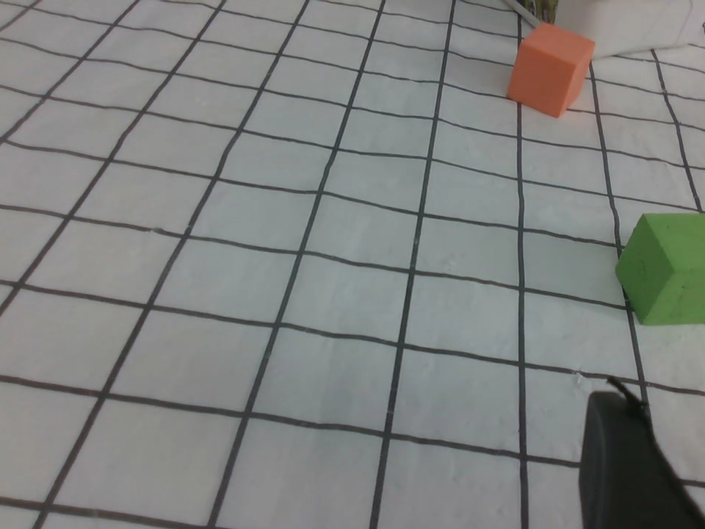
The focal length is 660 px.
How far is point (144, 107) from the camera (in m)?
0.352
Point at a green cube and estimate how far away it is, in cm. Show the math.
Position in the image: (682, 269)
Edge pixels: (682, 214), (682, 323)
Span in pixels = 323 - 214 = 109 px
True span ≈ 4.8 cm
Depth = focal length * true span / span in pixels = 660 * 4.8 / 109 = 29.1 cm
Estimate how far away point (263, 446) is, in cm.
22.6
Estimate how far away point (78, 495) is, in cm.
20.9
